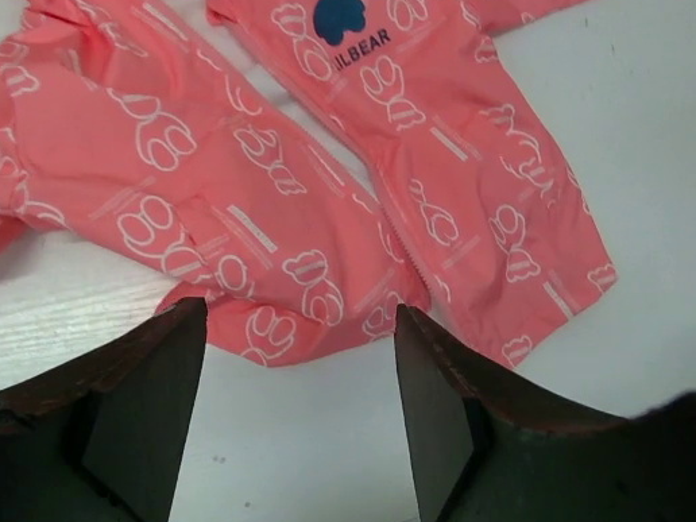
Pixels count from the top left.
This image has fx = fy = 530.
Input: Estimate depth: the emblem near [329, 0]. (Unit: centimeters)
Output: 42.8cm
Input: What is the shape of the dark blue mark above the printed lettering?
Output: It is a rounded, lobed shape, a bit like a heart or a cloud.
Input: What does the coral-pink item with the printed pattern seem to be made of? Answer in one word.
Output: Fabric
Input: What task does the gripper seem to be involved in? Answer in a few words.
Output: Handling or folding clothing
